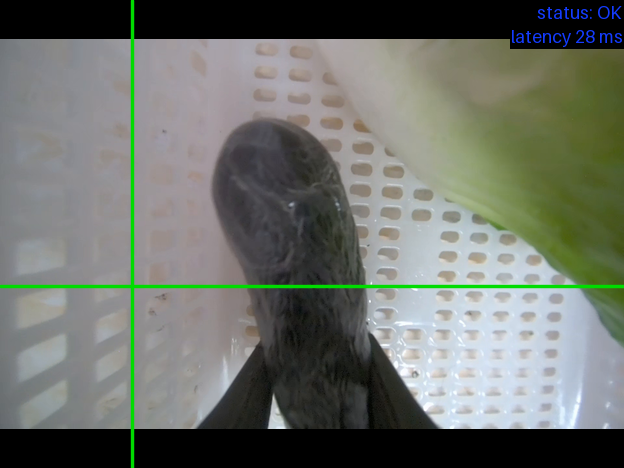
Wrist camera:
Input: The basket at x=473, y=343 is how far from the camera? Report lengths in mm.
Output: About 114 mm
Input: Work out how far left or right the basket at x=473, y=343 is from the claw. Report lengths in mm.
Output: Right by 84 mm
